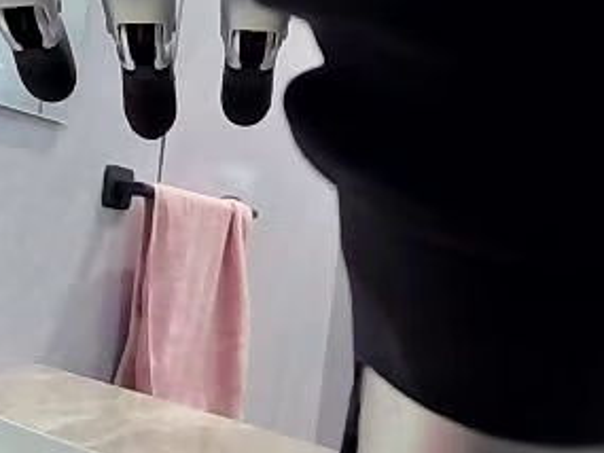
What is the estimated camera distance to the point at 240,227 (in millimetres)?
1036

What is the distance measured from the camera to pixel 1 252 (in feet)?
2.23

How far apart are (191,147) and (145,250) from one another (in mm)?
170

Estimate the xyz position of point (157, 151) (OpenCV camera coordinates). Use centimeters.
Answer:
(-20.1, -10.3, 86.6)

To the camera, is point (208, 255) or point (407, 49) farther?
point (208, 255)

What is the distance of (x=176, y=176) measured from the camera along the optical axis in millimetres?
894

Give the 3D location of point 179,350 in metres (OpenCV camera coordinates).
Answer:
(-0.184, 0.183, 0.937)

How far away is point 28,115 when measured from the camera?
696 millimetres

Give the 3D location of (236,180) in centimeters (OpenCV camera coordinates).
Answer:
(-11.0, -7.3, 103.6)

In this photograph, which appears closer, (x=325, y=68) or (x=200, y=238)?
(x=325, y=68)

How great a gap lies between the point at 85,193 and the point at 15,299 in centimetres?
16.3

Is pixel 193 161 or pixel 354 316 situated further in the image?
pixel 193 161

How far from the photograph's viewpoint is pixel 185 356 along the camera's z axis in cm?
95.0

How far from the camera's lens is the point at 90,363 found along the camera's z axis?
829 millimetres

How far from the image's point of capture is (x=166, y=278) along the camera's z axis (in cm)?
89.3

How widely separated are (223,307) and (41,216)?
14.81 inches

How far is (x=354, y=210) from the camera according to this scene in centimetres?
5.8

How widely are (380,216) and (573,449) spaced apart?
0.03 m

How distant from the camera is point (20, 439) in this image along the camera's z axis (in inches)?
20.15

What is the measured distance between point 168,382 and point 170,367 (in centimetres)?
2.2

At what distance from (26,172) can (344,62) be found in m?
0.73
